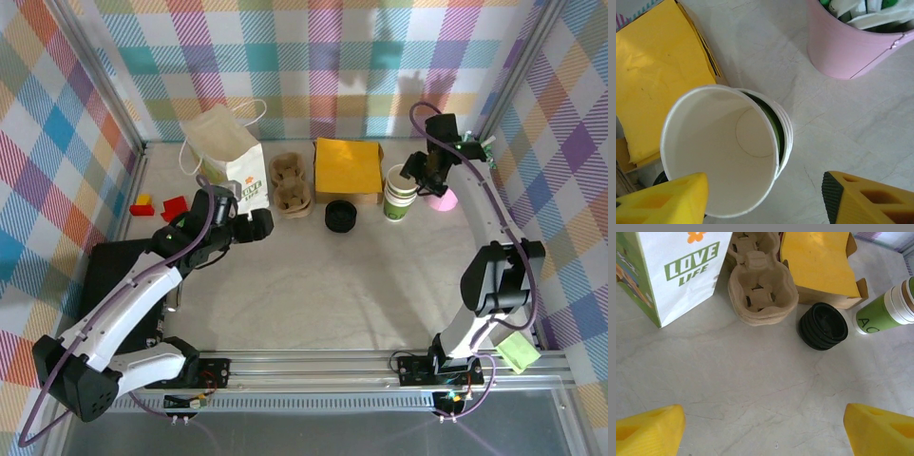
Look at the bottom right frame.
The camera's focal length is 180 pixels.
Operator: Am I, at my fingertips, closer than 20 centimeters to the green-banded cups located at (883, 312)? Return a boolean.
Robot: false
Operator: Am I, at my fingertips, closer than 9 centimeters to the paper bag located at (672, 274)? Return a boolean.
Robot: false
